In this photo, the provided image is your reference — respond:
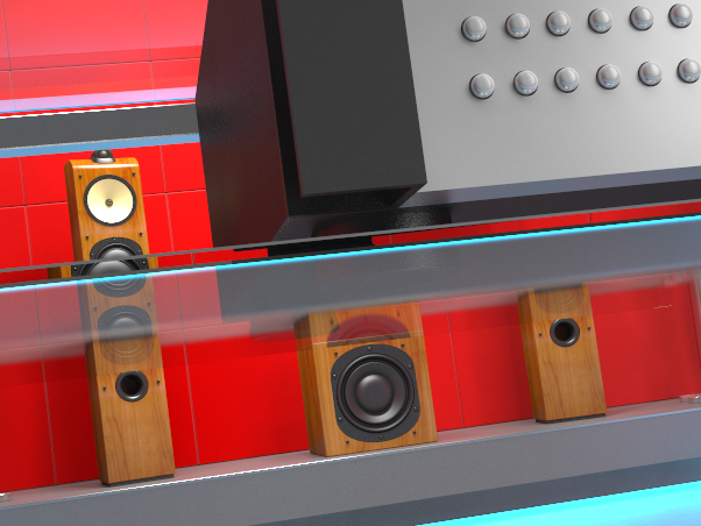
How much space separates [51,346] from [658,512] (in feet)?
8.69

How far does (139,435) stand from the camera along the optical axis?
10.2 ft

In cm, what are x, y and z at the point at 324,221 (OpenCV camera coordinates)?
(-1, -1, 35)

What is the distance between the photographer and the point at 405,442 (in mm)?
3206

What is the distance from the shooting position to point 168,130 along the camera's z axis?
0.80m

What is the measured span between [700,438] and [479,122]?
312 centimetres

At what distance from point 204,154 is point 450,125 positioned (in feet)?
1.12

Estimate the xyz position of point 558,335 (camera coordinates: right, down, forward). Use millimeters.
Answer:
(740, 260, 3677)

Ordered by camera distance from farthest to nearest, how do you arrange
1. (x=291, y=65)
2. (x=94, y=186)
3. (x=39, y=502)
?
1. (x=94, y=186)
2. (x=39, y=502)
3. (x=291, y=65)

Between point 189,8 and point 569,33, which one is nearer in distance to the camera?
point 569,33

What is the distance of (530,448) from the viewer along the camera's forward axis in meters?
3.09

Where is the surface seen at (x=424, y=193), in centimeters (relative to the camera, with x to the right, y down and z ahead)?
(2, -2, 33)

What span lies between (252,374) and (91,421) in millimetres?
595

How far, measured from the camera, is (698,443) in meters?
3.20

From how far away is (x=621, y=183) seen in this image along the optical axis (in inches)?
13.9

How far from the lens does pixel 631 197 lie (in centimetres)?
39

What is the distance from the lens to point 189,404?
3.70 metres

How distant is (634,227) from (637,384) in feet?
12.8

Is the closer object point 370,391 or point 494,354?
point 370,391

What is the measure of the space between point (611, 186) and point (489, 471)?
9.18 ft

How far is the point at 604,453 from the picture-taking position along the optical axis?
3.14 meters

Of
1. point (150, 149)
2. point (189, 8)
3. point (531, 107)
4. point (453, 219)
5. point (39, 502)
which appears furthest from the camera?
point (150, 149)

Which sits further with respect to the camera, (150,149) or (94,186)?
(150,149)
